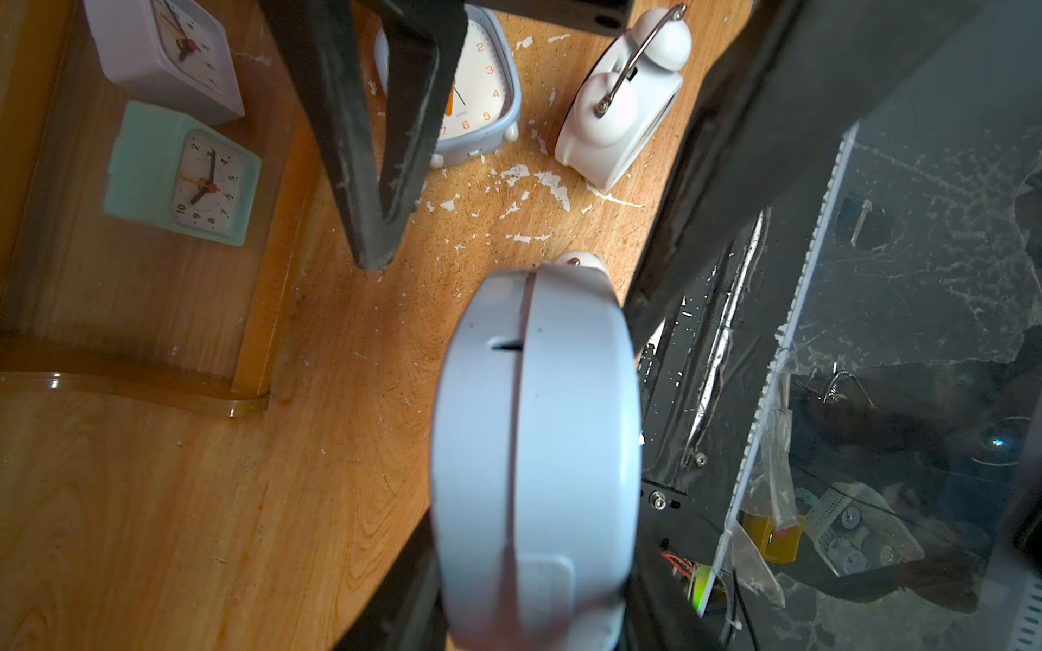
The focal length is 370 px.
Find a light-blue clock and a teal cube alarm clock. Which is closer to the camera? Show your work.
Light-blue clock: pixel (483, 112), depth ~ 26.1 cm
Teal cube alarm clock: pixel (182, 174), depth ~ 19.7 cm
Compare the depths: 19.7 < 26.1
Closer: teal cube alarm clock
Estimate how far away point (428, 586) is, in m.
0.069
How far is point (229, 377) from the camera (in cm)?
26.6
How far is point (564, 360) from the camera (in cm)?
7.2
